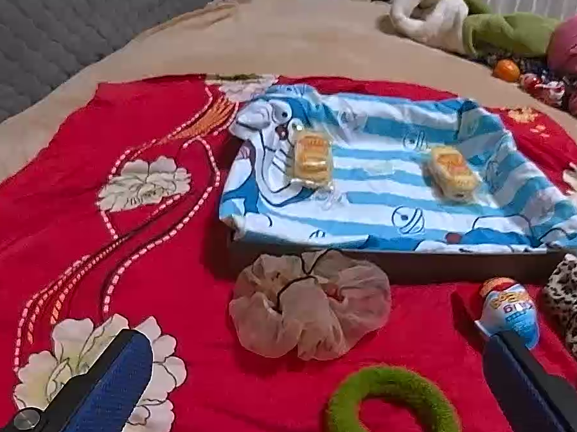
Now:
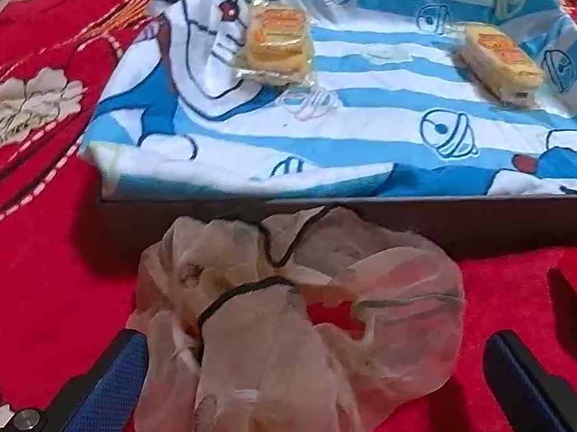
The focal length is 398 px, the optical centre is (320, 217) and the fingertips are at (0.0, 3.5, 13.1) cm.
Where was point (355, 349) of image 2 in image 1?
[339, 307]
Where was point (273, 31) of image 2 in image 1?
[310, 155]
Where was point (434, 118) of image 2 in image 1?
[401, 211]
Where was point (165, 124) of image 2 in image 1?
[253, 207]
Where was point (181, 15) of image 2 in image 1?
[260, 142]
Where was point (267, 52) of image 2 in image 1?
[307, 168]
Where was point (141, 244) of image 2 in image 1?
[244, 264]
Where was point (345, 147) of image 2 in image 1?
[347, 226]
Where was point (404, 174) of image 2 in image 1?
[373, 240]
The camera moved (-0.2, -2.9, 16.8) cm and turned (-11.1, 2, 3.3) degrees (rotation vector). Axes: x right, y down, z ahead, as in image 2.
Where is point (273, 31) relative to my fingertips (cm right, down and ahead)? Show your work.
Same point in image 1: (310, 155)
Lens distortion: too large to triangulate
Estimated depth ≈ 22.2 cm
Right of the camera ≈ -2.9 cm
Down from the camera ≈ -11.3 cm
Offset = (right, down, depth) − fingertips = (-2.9, -11.3, 22.2) − (0.0, 3.5, 13.1) = (-2.9, -14.8, 9.1) cm
Is that point where the fingertips would close? no
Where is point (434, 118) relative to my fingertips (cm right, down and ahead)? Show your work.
Same point in image 1: (401, 211)
Lens distortion: too large to triangulate
Estimated depth ≈ 22.0 cm
Right of the camera ≈ 6.6 cm
Down from the camera ≈ -5.8 cm
Offset = (right, down, depth) − fingertips = (6.6, -5.8, 22.0) − (0.0, 3.5, 13.1) = (6.6, -9.3, 8.9) cm
Is that point where the fingertips would close? no
